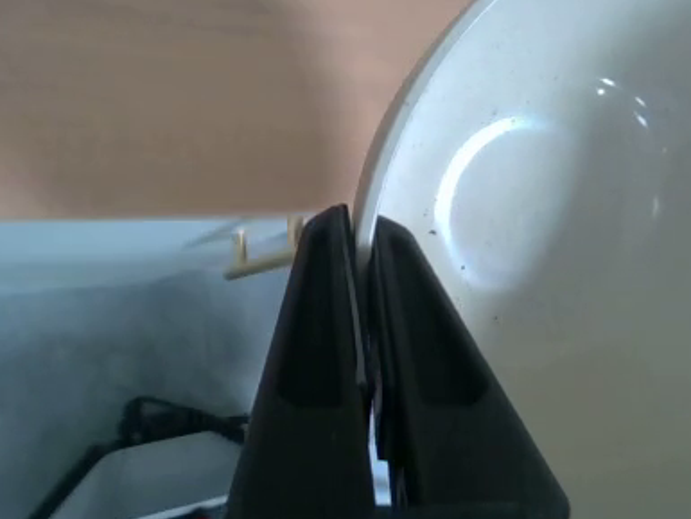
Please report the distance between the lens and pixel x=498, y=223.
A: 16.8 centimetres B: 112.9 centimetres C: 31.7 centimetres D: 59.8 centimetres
A
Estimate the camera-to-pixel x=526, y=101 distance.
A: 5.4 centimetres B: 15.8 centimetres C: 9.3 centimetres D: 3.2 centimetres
B
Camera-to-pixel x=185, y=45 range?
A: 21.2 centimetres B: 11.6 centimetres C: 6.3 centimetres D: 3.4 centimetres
A
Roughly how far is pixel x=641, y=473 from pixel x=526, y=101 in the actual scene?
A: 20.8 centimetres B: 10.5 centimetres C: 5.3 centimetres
B
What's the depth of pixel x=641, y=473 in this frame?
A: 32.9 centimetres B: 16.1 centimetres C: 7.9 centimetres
B
